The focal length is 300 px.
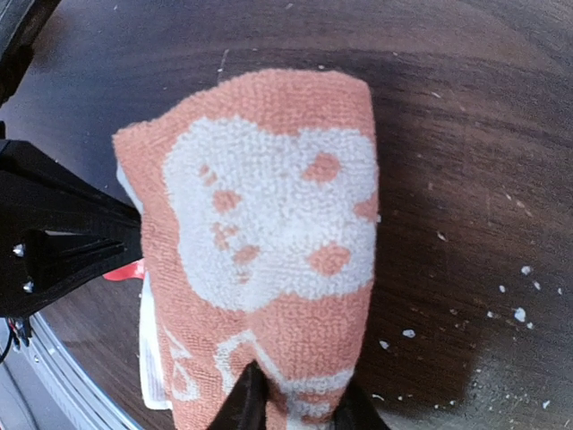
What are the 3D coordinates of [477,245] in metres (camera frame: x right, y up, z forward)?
(0.059, -0.010, 0.084)

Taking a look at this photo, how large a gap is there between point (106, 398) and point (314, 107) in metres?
0.26

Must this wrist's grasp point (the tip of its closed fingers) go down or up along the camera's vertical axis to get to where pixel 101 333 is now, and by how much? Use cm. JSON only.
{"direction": "down", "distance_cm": 3.0}

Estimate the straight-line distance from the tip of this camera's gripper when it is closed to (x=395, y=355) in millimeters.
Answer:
36

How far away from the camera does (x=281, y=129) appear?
69mm

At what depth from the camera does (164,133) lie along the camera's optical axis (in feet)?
0.26

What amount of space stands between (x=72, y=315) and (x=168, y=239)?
0.19 meters

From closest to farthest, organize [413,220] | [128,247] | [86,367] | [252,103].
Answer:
[252,103] < [413,220] < [128,247] < [86,367]

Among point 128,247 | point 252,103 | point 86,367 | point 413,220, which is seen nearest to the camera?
point 252,103

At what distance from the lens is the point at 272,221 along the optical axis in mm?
75

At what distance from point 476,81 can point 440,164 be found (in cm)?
3.2

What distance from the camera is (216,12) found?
12.0 centimetres

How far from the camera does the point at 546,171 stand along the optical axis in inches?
2.86

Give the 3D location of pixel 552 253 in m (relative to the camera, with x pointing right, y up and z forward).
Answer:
(0.085, -0.013, 0.073)

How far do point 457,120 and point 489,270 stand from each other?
0.162 feet

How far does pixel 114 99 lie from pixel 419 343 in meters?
0.20

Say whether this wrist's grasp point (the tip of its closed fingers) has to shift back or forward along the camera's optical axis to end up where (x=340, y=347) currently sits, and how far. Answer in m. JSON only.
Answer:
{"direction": "back", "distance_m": 0.020}

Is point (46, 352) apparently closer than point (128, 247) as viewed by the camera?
No

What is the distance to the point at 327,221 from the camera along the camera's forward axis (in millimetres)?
70

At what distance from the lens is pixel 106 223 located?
0.351ft

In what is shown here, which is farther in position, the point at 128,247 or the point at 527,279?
the point at 128,247

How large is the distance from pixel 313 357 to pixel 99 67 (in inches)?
8.35

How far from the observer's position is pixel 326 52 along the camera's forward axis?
0.330ft

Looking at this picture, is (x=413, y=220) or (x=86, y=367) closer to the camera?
(x=413, y=220)

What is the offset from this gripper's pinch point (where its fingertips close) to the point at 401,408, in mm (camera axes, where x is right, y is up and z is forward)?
(41, -20, 3)

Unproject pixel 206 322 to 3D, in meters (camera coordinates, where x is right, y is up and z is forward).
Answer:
(-0.027, -0.035, 0.090)

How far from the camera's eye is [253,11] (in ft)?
0.37
